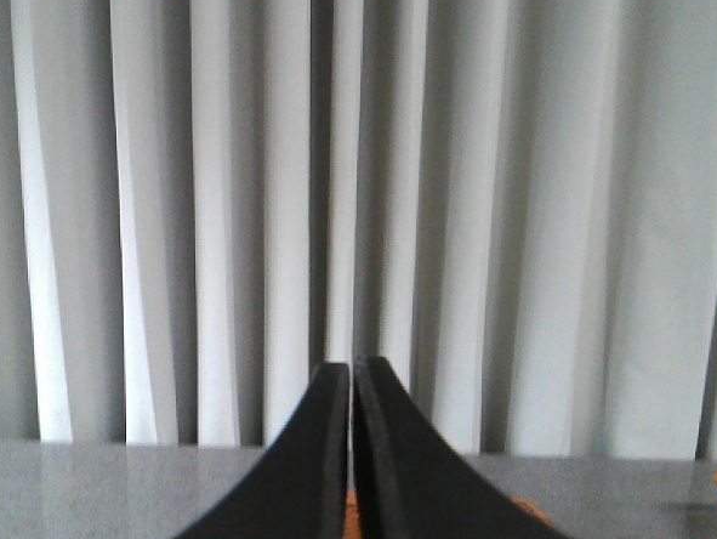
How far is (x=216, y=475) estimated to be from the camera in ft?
2.435

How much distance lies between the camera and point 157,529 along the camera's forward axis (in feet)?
2.107

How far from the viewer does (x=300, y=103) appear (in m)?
0.725

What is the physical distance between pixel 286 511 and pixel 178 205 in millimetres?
745

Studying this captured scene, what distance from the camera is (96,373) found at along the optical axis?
80.7 cm

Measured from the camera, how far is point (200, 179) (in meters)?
0.745

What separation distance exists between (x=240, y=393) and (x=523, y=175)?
473mm

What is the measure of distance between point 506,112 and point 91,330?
60.4 centimetres

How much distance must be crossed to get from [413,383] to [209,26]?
1.712ft

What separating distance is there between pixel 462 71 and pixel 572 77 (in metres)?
0.132

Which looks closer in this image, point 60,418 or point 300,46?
point 300,46

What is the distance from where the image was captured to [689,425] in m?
0.804

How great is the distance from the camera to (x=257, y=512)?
68 millimetres

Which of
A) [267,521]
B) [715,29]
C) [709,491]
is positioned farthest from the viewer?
[709,491]

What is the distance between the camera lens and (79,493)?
69.8 cm

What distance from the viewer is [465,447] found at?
32.46 inches

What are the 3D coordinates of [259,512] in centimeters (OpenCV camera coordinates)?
(-1.1, 2.7, 6.8)

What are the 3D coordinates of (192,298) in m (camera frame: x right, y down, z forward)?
(-0.224, 0.038, 0.807)

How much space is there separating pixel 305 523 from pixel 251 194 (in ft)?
2.398

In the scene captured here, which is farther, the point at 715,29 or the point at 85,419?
the point at 85,419

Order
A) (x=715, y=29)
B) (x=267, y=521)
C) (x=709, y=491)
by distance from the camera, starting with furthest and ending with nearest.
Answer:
(x=709, y=491)
(x=715, y=29)
(x=267, y=521)

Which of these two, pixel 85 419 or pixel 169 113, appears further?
pixel 85 419

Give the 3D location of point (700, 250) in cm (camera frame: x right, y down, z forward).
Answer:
(42.9, -2.4, 75.0)
